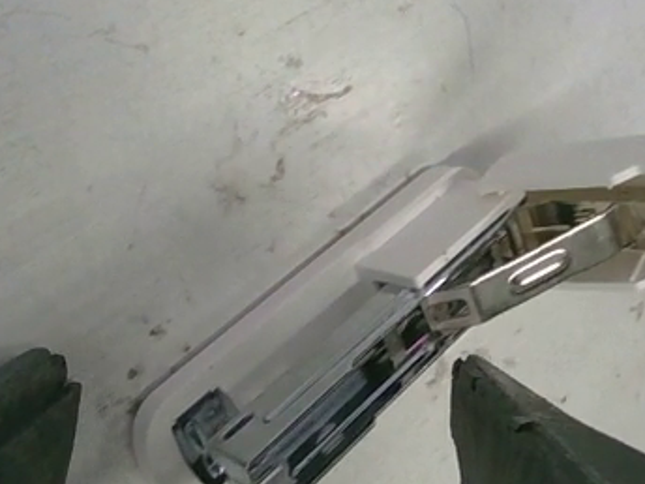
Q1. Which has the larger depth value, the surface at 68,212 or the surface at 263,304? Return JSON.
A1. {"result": "surface at 263,304"}

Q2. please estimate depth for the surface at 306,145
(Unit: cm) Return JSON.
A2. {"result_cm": 18.0}

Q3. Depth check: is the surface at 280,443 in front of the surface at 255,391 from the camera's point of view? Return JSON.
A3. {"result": true}

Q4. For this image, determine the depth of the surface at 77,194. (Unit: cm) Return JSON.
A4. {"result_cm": 14.9}

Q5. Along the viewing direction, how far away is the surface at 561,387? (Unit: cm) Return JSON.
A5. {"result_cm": 25.5}

